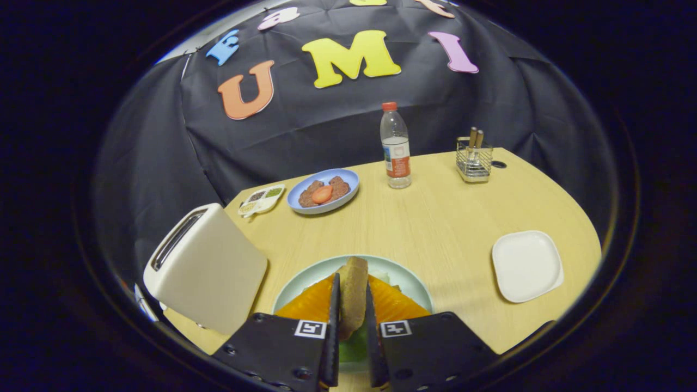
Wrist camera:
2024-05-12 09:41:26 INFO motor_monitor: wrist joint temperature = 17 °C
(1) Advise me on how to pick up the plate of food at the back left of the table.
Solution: Grip it by the rim and keep it level so the food doesn't slide off.
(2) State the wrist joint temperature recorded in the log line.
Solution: 17 °C
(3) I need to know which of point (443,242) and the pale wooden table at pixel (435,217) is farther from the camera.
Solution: the pale wooden table at pixel (435,217)
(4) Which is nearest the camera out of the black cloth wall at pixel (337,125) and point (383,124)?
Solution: point (383,124)
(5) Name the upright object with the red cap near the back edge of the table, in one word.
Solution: Bottle
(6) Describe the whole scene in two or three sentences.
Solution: A gripper holds a piece of bread-like food over a pale green plate on a light wooden table. Around it are a white toaster, a blue plate of food, a small divided dish, a plastic bottle, a wire basket of utensils and an empty white dish. Behind the table hangs a dark cloth decorated with large colourful letters.
